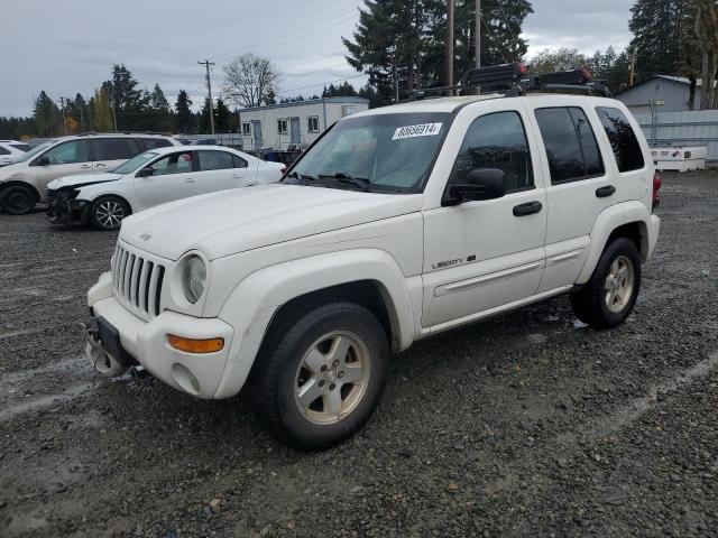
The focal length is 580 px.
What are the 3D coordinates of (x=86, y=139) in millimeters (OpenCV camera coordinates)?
(-6264, -2984, 13445)

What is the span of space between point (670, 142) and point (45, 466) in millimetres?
25326

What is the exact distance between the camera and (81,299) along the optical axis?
243 inches

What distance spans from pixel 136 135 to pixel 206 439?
39.5 feet

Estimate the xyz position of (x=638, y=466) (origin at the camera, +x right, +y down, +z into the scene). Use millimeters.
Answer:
(1439, 1018, 3002)

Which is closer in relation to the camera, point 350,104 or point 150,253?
point 150,253

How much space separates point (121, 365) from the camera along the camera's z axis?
3.26 meters

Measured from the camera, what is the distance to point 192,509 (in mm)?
2742

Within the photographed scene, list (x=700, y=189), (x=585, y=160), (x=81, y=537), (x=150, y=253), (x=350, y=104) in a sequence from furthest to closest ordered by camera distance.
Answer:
(x=350, y=104) > (x=700, y=189) > (x=585, y=160) > (x=150, y=253) > (x=81, y=537)

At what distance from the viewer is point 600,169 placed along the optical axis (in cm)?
453

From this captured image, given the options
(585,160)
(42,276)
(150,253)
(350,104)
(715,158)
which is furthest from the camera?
(350,104)

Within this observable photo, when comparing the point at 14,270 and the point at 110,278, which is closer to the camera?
the point at 110,278

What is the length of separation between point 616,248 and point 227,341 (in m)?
3.37

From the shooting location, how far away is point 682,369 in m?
4.17

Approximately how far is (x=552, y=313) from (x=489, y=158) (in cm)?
222

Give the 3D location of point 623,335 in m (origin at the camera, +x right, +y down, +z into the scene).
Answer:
(2.19, 0.55, 4.84)

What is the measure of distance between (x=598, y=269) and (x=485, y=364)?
1.23m

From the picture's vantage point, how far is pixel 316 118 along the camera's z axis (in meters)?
34.9

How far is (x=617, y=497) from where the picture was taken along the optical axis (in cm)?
277

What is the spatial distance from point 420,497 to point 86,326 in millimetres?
2225

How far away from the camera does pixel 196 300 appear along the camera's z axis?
2.83 m

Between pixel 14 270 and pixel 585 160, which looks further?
pixel 14 270

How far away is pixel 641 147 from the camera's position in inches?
195
